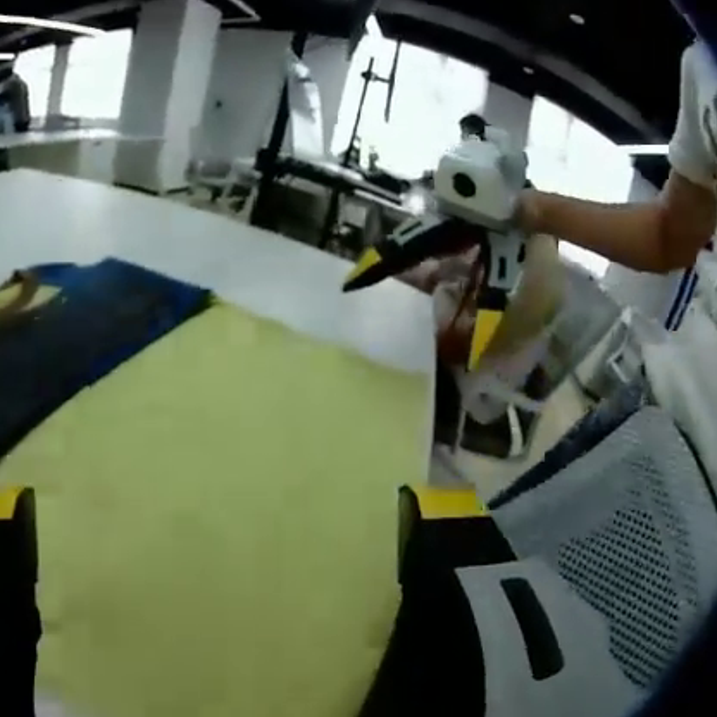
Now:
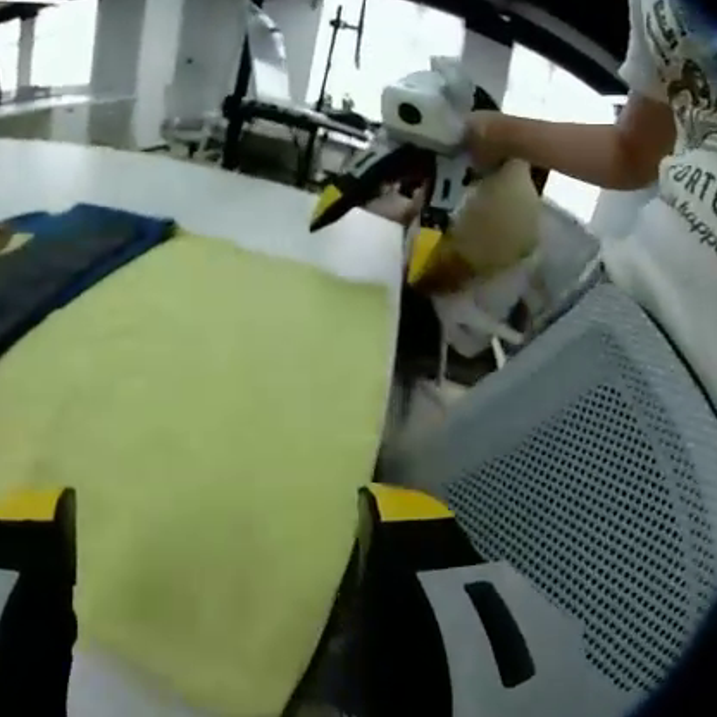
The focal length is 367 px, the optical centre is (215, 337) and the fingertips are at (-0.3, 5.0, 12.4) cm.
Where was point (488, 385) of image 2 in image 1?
[531, 496]
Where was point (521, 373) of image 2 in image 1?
[563, 491]
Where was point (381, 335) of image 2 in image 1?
[419, 426]
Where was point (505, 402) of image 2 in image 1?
[546, 516]
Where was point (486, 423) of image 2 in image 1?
[524, 537]
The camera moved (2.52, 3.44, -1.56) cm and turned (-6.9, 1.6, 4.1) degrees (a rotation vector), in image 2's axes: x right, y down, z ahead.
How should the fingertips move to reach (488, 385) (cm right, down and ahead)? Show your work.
In image 1: (531, 496)
Lens distortion: too large to triangulate
Estimated depth ≈ 15.9 cm
Right of the camera ≈ 15.0 cm
Down from the camera ≈ 2.6 cm
From the fingertips = (right, down, depth) - fingertips = (15.0, 2.6, 15.9) - (-0.3, 5.0, 12.4) = (15.3, -2.4, 3.5) cm
Between the fingers? no
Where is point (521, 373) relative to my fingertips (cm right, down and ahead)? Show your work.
In image 1: (563, 491)
Lens distortion: too large to triangulate
Estimated depth ≈ 13.6 cm
Right of the camera ≈ 15.4 cm
Down from the camera ≈ 1.8 cm
From the fingertips = (right, down, depth) - fingertips = (15.4, 1.8, 13.6) - (-0.3, 5.0, 12.4) = (15.7, -3.2, 1.2) cm
Between the fingers? no
